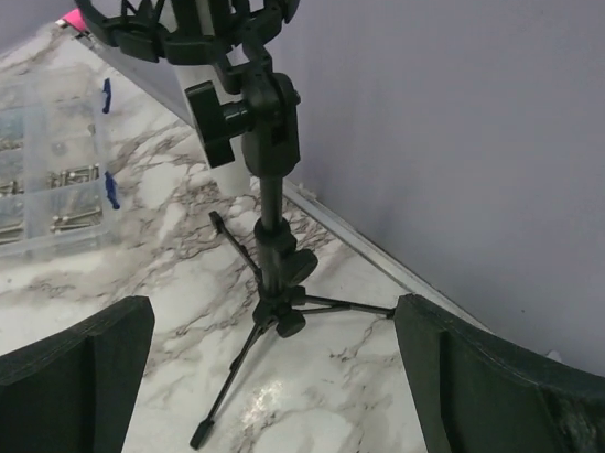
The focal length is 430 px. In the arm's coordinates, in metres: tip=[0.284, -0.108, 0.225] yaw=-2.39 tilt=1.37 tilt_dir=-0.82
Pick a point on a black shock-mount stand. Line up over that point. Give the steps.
Black shock-mount stand: pixel (263, 118)
Spot straight below the gripper: (283, 406)
Offset right in the picture ~ -0.003 m
Offset up in the picture ~ 0.057 m
Picture right, in the arm's axes = (cos(yaw), sin(yaw)) = (cos(-2.39), sin(-2.39)) = (-0.731, -0.683)
Picture up, in the arm's axes = (-sin(yaw), cos(yaw)) = (0.683, -0.731)
Move = offset right * picture right + offset up * picture up = -0.003 * (-0.731, -0.683) + 0.057 * (0.683, -0.731) = (0.041, -0.040) m
Goal = tip + move = (0.284, -0.108) + (0.041, -0.040) = (0.325, -0.148) m
Distance to move = sqrt(0.041**2 + (-0.040)**2) = 0.057 m
Lined up before the move (within 0.02 m)? 0.057 >= 0.02, so no
